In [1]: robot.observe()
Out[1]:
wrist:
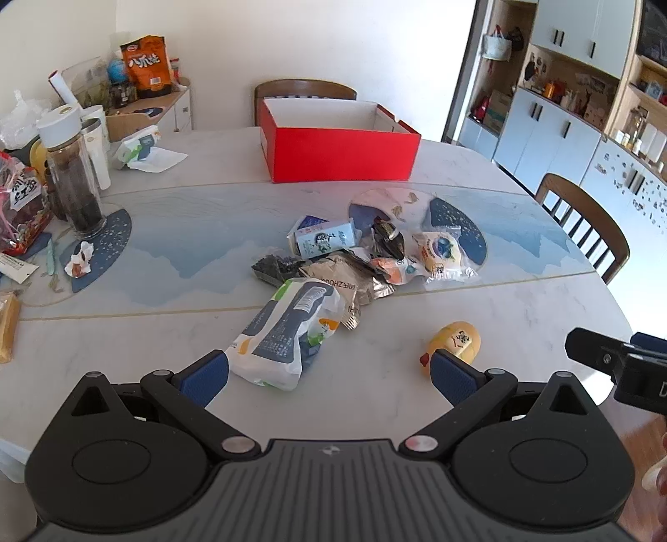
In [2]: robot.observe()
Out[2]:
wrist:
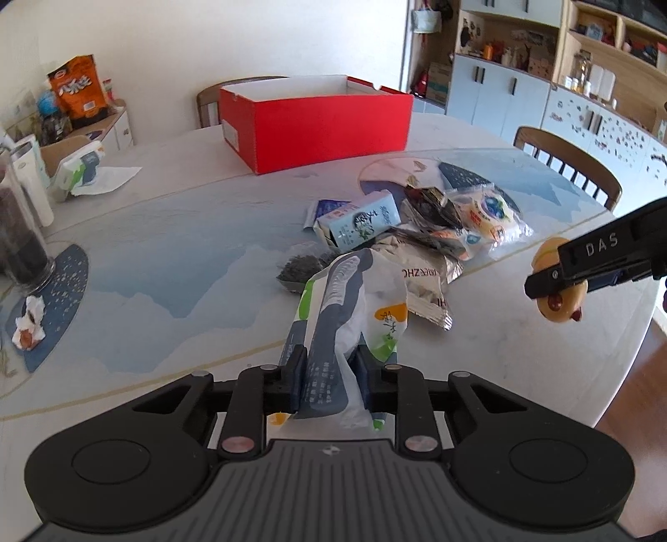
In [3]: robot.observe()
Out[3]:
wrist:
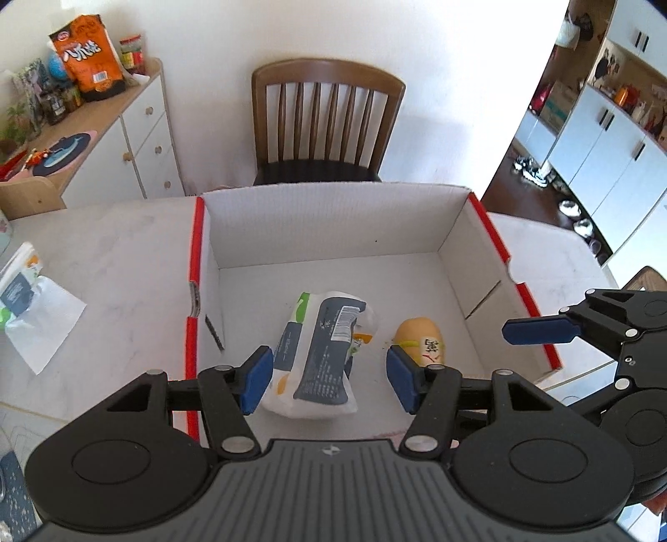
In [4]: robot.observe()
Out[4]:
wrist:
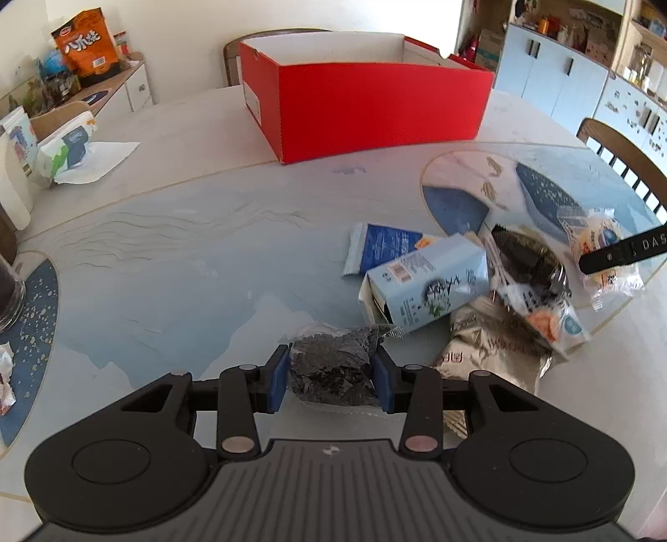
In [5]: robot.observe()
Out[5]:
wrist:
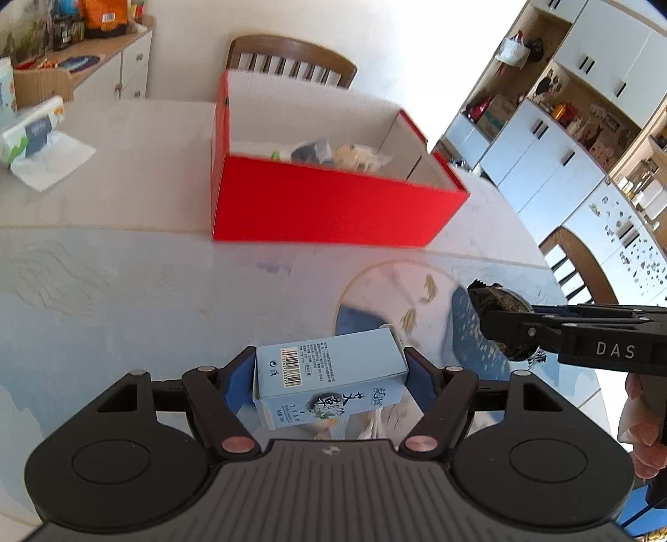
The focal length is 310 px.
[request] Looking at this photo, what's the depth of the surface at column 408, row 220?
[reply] About 34.7 centimetres.
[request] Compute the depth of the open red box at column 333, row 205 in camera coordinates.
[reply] About 29.5 centimetres.
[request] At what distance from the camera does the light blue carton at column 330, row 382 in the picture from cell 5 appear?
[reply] About 12.8 centimetres.
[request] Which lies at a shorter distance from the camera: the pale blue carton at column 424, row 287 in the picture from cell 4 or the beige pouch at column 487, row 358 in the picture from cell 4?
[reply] The beige pouch.
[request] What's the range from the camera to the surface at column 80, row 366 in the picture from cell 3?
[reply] About 24.4 centimetres.
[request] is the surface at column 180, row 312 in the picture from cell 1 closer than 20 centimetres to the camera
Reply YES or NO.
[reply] NO.
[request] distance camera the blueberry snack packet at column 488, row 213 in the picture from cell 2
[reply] About 31.3 centimetres.
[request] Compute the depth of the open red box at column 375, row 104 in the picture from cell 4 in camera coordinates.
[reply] About 28.2 centimetres.
